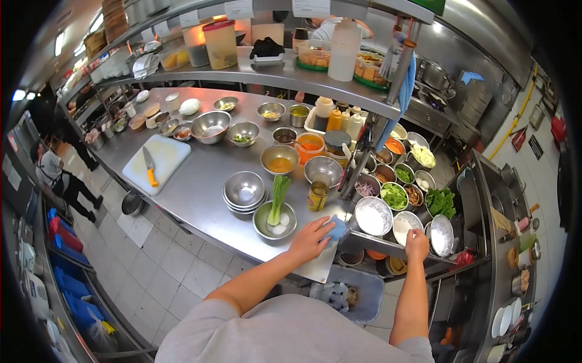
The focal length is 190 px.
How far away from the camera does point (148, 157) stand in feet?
2.804

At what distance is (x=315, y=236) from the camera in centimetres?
49.6

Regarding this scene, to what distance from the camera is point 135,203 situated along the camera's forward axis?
165.9 cm

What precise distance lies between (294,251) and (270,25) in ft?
2.474

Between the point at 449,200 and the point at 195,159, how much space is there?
1.279m

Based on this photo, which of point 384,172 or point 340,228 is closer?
point 340,228

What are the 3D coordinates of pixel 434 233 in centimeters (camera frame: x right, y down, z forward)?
(64.7, 21.6, 60.9)

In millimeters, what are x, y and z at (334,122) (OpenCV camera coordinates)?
(237, -309, 880)

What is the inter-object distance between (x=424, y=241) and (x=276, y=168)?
67.7cm

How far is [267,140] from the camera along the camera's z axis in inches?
39.97

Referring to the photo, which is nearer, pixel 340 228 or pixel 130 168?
pixel 340 228

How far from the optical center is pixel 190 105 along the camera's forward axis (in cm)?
113.1

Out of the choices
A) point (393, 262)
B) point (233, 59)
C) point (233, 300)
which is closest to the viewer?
point (233, 300)

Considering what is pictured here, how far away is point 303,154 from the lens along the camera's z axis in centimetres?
87.0

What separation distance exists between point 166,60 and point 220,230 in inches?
30.06

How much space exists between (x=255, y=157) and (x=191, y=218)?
426mm

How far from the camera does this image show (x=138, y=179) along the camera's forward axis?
30.59 inches

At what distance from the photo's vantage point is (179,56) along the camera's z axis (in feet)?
1.798

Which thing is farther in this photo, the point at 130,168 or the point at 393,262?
the point at 130,168

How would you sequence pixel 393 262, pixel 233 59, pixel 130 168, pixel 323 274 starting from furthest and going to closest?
pixel 130 168, pixel 393 262, pixel 323 274, pixel 233 59

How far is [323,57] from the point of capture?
0.440 meters

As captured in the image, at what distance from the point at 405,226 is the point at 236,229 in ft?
2.303

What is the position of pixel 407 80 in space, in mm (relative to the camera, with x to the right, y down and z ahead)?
(340, -295, 390)
